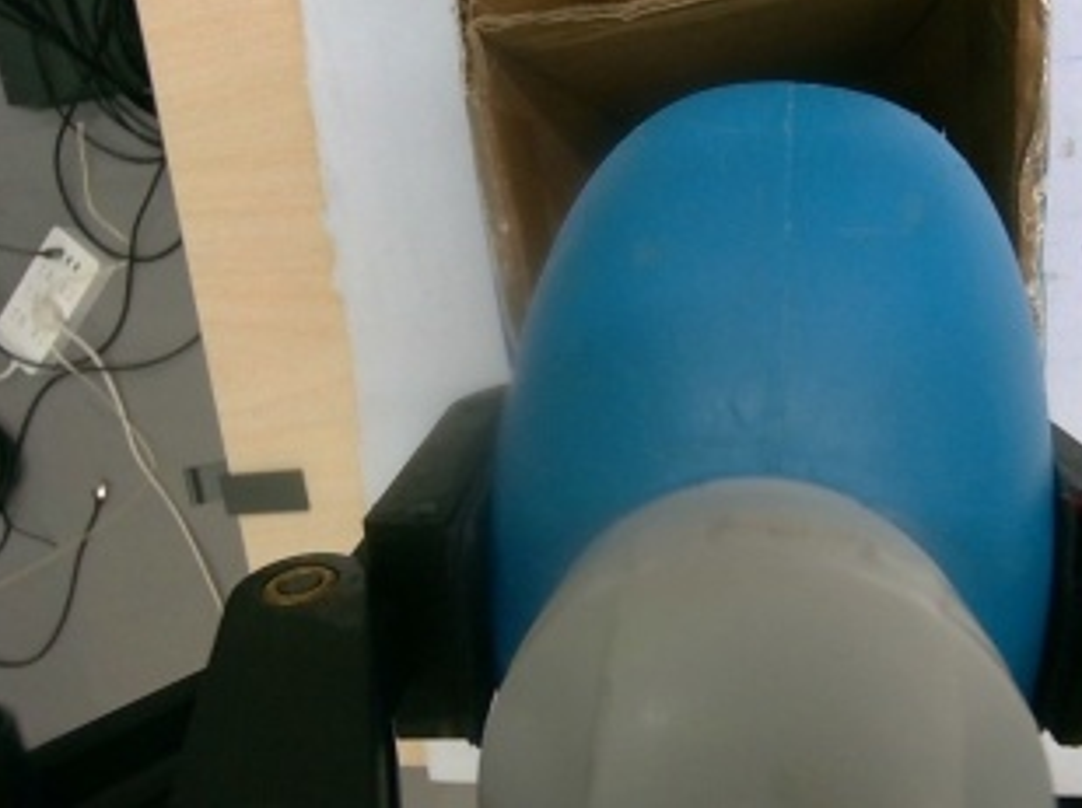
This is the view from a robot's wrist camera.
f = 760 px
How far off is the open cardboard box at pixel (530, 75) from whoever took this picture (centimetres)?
Looks like 15.8 centimetres.
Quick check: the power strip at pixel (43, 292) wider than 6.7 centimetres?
yes
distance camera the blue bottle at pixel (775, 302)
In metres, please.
Approximately 0.074 metres.
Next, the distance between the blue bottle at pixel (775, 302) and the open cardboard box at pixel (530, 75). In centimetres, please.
Approximately 10.9 centimetres.
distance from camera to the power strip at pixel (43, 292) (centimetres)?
Roughly 110.0 centimetres from the viewpoint.
